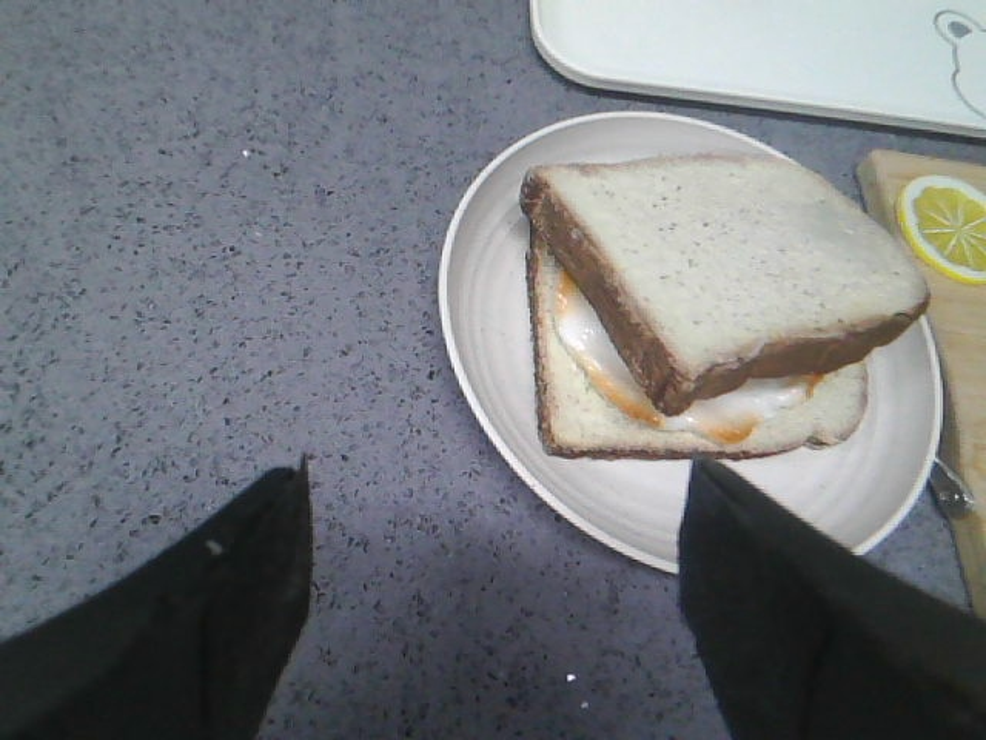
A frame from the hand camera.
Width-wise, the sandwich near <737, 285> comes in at 0.15 m.
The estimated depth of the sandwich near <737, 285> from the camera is 0.26 m.
